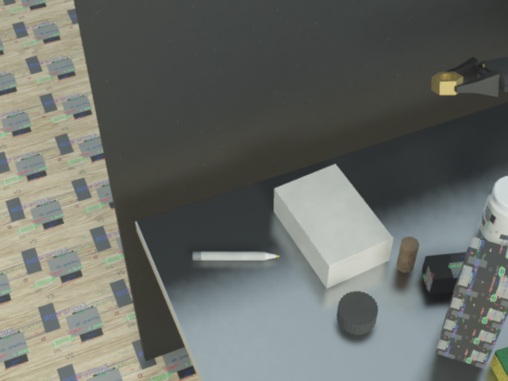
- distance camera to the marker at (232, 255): 1.36 metres
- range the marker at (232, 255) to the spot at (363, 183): 0.27 metres
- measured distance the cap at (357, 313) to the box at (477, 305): 0.20 metres
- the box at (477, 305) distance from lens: 1.14 metres
